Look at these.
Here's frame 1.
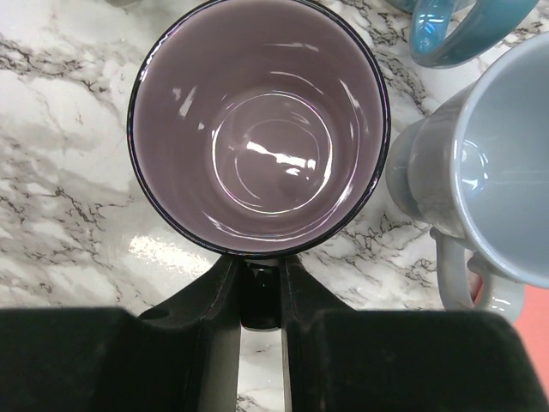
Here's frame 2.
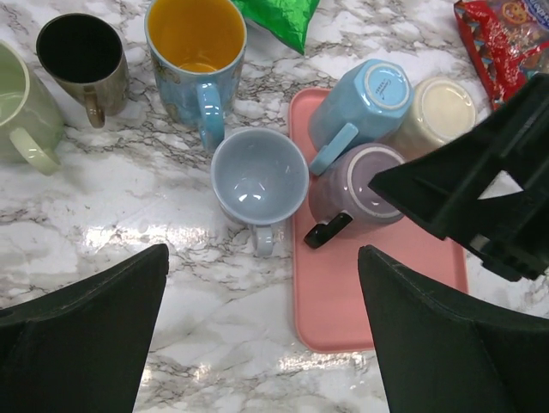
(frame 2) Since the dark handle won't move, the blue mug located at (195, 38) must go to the right in the image to meet it.
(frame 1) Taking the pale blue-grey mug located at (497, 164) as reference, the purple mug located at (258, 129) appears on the left side in the photo.
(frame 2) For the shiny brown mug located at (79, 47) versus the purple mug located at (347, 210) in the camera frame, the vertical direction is up.
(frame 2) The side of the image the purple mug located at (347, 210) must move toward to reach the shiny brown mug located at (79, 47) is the left.
